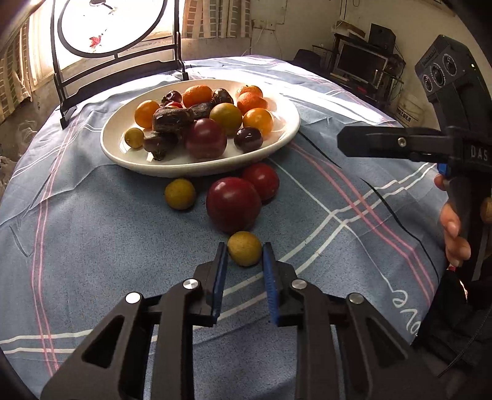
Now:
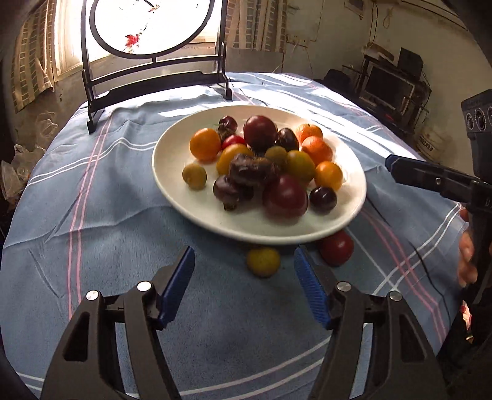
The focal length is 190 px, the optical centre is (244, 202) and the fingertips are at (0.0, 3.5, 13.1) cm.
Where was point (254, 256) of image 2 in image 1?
[168, 187]
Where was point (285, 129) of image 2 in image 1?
[220, 89]
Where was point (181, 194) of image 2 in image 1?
[124, 153]
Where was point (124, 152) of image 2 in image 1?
[85, 134]
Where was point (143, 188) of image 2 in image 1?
[95, 154]
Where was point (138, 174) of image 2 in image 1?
[92, 146]
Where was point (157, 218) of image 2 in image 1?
[101, 174]
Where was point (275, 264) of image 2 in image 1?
[187, 194]
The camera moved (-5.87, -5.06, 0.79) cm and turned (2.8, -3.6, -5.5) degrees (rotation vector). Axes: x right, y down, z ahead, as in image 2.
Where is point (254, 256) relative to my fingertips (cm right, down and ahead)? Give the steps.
In image 1: (168, 187)
Lens distortion: too large to triangulate
Depth by eye ~ 13.9 cm
Right of the camera ~ 0.8 cm
Down from the camera ~ 4.1 cm
From the fingertips = (right, down, depth) - fingertips = (0.8, 4.1, 13.9) - (0.0, 3.5, 13.1) = (0.8, 0.6, 0.8) cm
Is that point where the fingertips would close? maybe
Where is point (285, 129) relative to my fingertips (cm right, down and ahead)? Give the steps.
In image 1: (220, 89)
Lens distortion: too large to triangulate
Depth by eye ~ 22.2 cm
Right of the camera ~ 5.2 cm
Down from the camera ~ -9.2 cm
From the fingertips = (right, down, depth) - fingertips = (5.2, -9.2, 22.2) - (0.0, 3.5, 13.1) = (5.2, -12.7, 9.1) cm
Is that point where the fingertips would close? no
